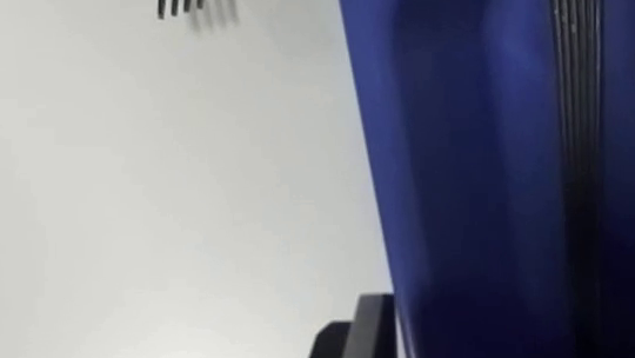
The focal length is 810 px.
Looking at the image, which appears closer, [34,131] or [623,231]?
[623,231]

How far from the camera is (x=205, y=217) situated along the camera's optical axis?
0.936 feet

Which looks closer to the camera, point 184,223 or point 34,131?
point 184,223

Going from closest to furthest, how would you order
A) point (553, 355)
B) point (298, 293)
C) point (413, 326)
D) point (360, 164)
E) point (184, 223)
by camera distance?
point (413, 326), point (553, 355), point (360, 164), point (298, 293), point (184, 223)

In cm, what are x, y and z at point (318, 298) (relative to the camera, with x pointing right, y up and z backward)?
(0.1, -3.9, -26.5)

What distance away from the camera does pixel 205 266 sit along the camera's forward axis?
0.956 feet

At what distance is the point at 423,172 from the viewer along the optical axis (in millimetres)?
189

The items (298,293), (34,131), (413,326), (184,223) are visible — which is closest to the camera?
(413,326)

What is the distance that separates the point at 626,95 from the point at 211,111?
0.448 ft

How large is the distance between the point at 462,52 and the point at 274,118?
0.078 metres

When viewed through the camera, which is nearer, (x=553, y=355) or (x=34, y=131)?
(x=553, y=355)

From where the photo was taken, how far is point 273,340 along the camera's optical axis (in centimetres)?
28.2

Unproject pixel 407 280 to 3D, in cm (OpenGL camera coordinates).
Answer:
(2.2, -2.4, -19.0)

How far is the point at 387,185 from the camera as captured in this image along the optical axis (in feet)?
0.620

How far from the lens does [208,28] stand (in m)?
0.263

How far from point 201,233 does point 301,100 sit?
68 millimetres

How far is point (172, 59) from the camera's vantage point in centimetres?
27.5

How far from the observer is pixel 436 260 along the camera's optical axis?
19.3 cm

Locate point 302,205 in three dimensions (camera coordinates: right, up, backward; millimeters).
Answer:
(-4, -9, -259)

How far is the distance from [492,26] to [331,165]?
0.071m

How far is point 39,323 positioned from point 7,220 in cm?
4.5

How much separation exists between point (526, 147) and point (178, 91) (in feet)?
0.406

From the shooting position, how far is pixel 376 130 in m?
0.187
